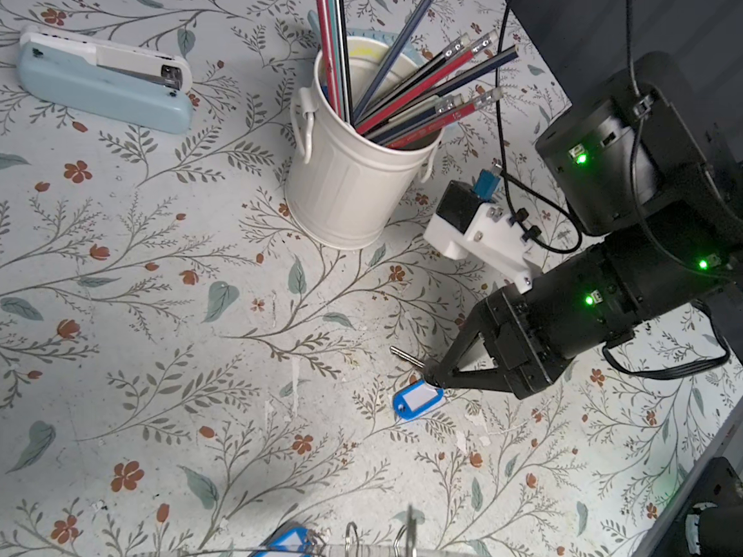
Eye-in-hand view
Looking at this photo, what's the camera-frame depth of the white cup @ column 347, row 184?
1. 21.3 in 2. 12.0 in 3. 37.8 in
2.
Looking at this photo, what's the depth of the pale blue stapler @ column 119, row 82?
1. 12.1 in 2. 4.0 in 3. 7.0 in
1.
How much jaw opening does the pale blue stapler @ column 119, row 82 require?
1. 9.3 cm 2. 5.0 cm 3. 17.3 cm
2.
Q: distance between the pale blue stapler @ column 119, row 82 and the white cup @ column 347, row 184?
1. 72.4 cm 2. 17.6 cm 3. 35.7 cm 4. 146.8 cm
2.
